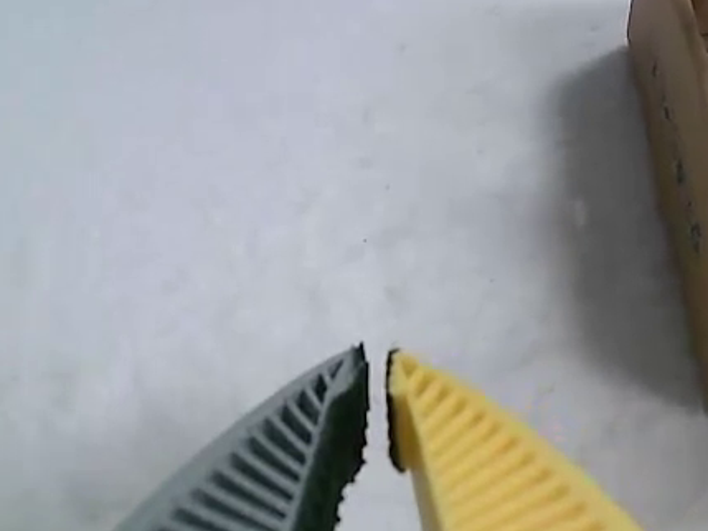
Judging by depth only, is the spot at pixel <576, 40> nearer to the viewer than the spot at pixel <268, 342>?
No.
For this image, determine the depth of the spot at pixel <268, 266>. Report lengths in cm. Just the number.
22.5
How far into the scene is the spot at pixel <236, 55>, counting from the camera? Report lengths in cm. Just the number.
28.3
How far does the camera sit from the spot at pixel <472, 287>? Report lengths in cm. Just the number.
21.1
